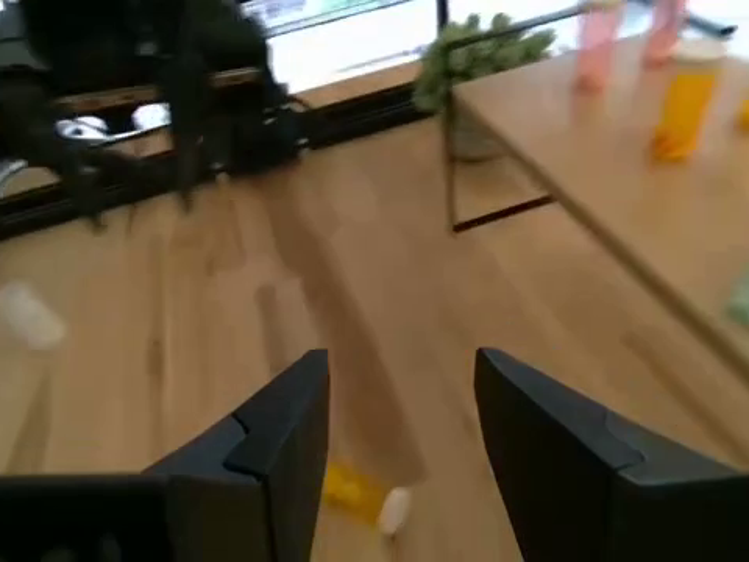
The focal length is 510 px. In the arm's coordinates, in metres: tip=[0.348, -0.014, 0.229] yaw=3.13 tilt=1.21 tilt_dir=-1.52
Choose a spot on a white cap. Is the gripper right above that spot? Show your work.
White cap: pixel (693, 52)
Going straight down, the gripper lands: below the picture
Gap right in the picture: about 0.155 m
Gap up in the picture: about 0.198 m
Picture right, in the arm's axes = (cos(yaw), sin(yaw)) = (cos(3.13), sin(3.13)) = (-1.000, 0.012)
Picture up, in the arm's axes = (-sin(yaw), cos(yaw)) = (-0.012, -1.000)
Move = gap right * picture right + gap up * picture up = 0.155 * (-1.000, 0.012) + 0.198 * (-0.012, -1.000) = (-0.157, -0.196) m
New position = tip + move = (0.348, -0.014) + (-0.157, -0.196) = (0.191, -0.210) m
Distance to move = sqrt((-0.157)^2 + (-0.196)^2) = 0.251 m
Lined up (within 0.02 m)? 0.251 >= 0.02, so no
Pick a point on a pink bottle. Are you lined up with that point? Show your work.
Pink bottle: pixel (599, 24)
Going straight down, the gripper lands: below the picture
Gap right in the picture: about 0.143 m
Gap up in the picture: about 0.293 m
Picture right, in the arm's axes = (cos(yaw), sin(yaw)) = (cos(3.13), sin(3.13)) = (-1.000, 0.012)
Picture up, in the arm's axes = (-sin(yaw), cos(yaw)) = (-0.012, -1.000)
Move = gap right * picture right + gap up * picture up = 0.143 * (-1.000, 0.012) + 0.293 * (-0.012, -1.000) = (-0.147, -0.291) m
New position = tip + move = (0.348, -0.014) + (-0.147, -0.291) = (0.201, -0.305) m
Distance to move = sqrt((-0.147)^2 + (-0.291)^2) = 0.326 m
Lined up (within 0.02 m)? 0.326 >= 0.02, so no
